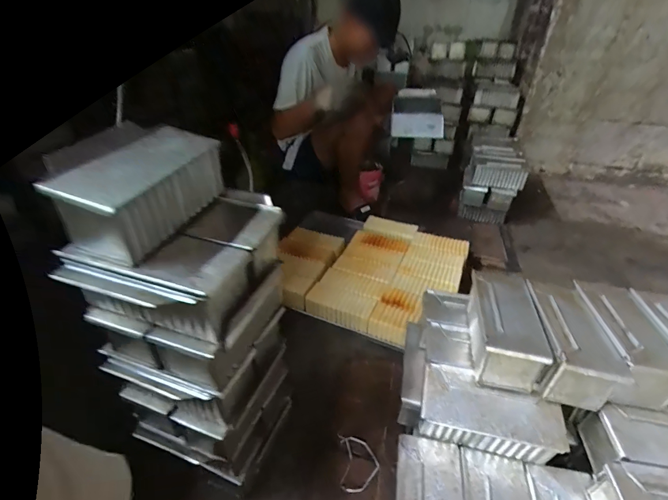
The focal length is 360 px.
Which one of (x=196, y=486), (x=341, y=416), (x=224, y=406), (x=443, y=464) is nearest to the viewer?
(x=224, y=406)

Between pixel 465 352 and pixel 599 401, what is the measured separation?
0.195 m

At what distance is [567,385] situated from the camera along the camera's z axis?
53.0 cm

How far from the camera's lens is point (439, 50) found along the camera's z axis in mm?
2089

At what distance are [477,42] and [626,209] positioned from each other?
1216 mm

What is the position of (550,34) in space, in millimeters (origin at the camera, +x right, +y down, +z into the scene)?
(1030, -1030, 1709)

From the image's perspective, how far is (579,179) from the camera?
2044 millimetres

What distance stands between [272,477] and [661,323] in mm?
738

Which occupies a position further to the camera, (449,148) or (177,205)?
(449,148)

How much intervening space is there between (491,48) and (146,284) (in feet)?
7.759

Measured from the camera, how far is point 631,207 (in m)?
1.806

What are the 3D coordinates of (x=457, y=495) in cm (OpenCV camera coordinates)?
(18.4, 36.5, 53.4)

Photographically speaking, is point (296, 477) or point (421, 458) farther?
point (296, 477)

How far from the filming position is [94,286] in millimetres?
377

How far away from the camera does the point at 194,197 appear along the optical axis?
47.0 cm

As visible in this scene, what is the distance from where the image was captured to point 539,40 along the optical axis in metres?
1.939

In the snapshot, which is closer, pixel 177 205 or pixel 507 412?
pixel 177 205

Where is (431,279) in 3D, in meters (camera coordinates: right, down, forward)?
(0.308, 0.094, 1.130)

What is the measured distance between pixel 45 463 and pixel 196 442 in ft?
1.172

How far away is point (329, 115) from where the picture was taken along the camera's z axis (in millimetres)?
1272

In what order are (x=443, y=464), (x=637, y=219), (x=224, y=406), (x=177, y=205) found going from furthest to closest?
(x=637, y=219), (x=443, y=464), (x=224, y=406), (x=177, y=205)

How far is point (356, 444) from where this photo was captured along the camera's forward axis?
2.483 ft

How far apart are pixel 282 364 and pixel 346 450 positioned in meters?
0.240
